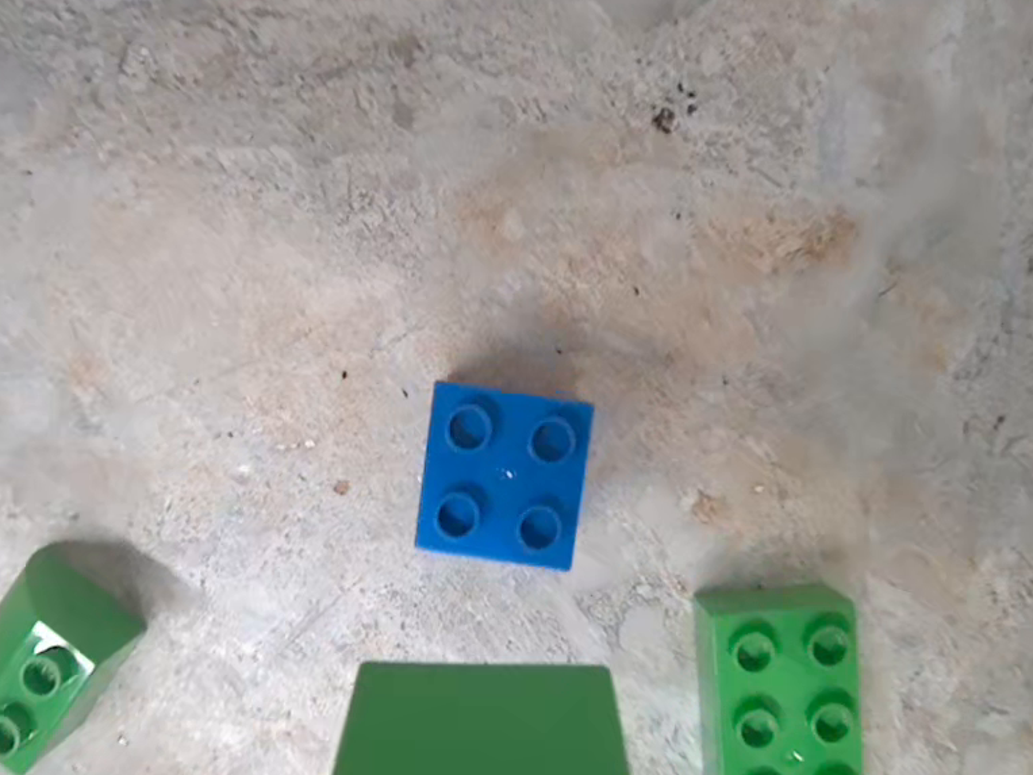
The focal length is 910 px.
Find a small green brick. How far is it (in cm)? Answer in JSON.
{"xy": [776, 637], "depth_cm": 20.2}
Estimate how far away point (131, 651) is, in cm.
22.9
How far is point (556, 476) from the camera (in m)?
0.18
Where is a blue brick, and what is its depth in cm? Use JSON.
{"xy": [506, 463], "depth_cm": 18.2}
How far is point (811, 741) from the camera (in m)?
0.20
